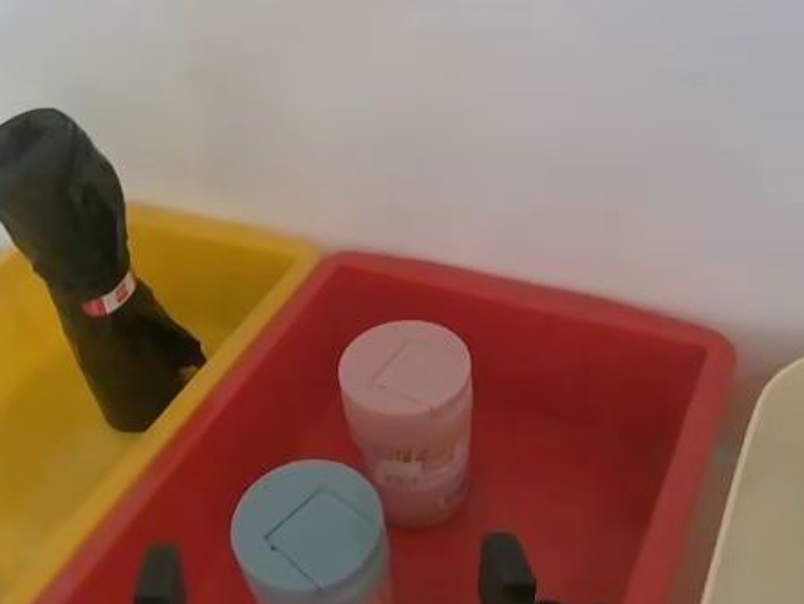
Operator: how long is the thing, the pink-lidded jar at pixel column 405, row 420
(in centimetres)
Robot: 8.7 cm.
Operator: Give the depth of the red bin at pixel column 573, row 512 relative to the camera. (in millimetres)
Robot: 302 mm.
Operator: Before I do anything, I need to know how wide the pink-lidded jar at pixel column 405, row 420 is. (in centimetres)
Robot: 4.6 cm.
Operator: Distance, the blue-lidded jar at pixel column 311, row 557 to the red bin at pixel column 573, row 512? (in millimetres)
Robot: 141 mm.
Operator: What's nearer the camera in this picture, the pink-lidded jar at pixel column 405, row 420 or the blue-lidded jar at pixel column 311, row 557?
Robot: The blue-lidded jar.
